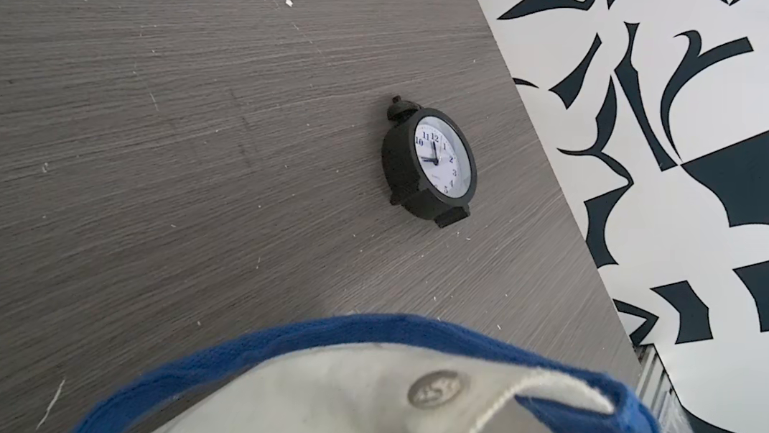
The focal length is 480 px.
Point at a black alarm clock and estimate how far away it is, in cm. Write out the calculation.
Position in the image: (427, 157)
Edge pixels: (422, 218), (436, 110)
Size in pixels = √((436 − 422)² + (218 − 110)²) = 109 px
Physical size ≈ 10.9 cm
Distance = focal length × physical size / size in pixels = 480 × 10.9 / 109 = 48.0 cm
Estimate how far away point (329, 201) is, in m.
0.424
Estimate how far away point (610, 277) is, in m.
0.822
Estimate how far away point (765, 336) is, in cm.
70.5
